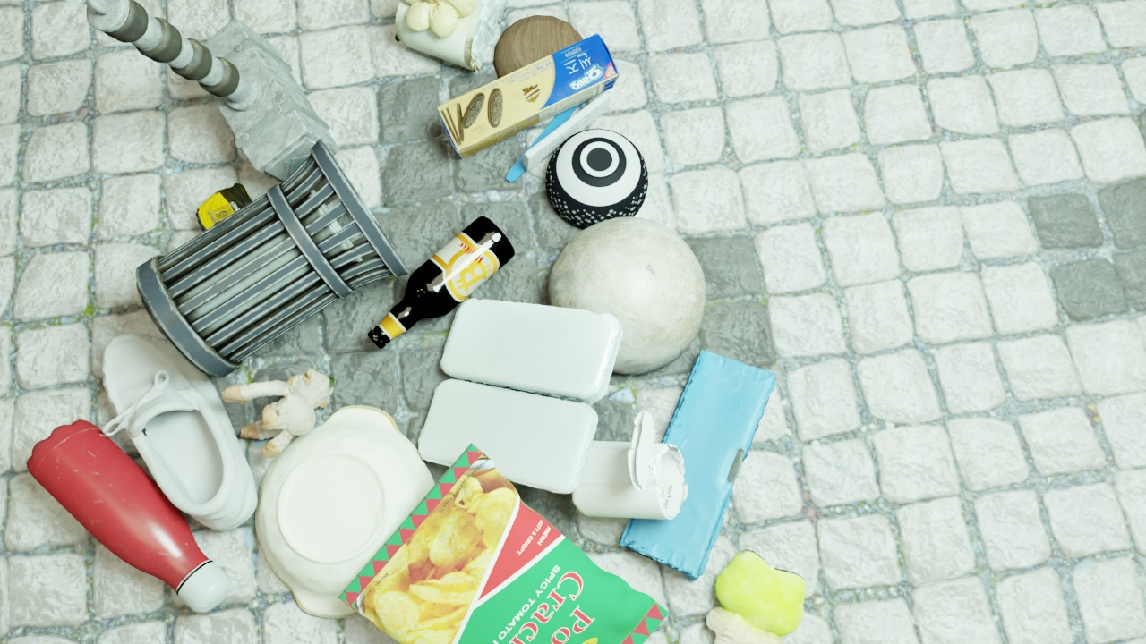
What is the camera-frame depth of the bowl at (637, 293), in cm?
87.7
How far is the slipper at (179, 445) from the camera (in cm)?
84.7
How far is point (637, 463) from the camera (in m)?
0.751
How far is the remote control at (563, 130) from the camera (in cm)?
96.4
